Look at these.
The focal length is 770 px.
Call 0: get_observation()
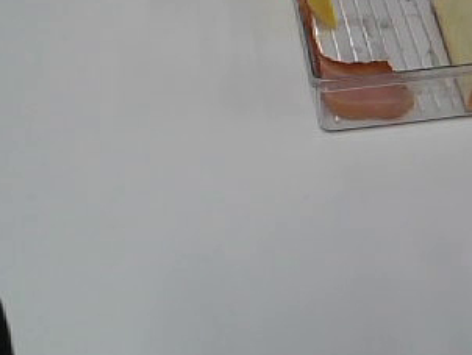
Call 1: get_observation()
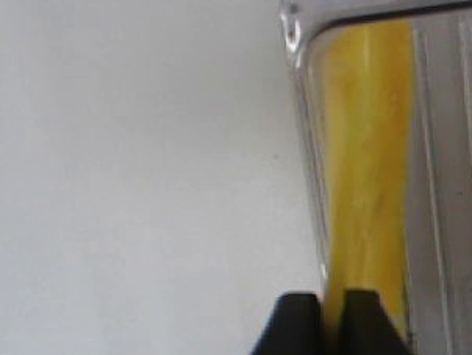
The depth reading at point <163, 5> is 7 inches.
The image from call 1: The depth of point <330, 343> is 4 inches.
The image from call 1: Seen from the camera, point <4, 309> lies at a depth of 9 inches.
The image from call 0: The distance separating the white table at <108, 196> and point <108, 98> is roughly 3 inches.
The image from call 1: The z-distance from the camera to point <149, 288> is 8 inches.
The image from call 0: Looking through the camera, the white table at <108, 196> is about 18 inches away.
